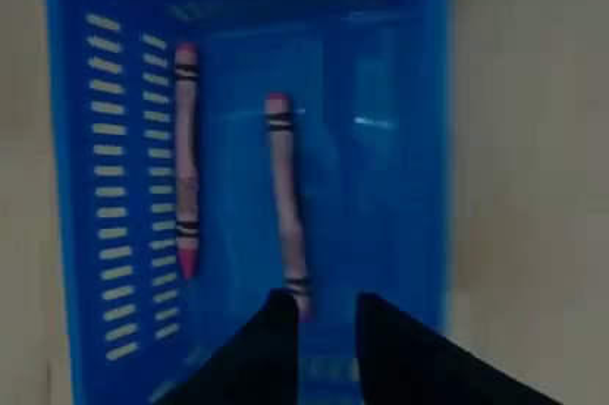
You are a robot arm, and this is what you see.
the blue tray at pixel (408, 134) distance along gripper axis (centimeters)	7.3
alignment offset from the gripper axis to the blue tray at pixel (408, 134) (centimeters; use signs: + is right and up)	[3.2, 2.6]
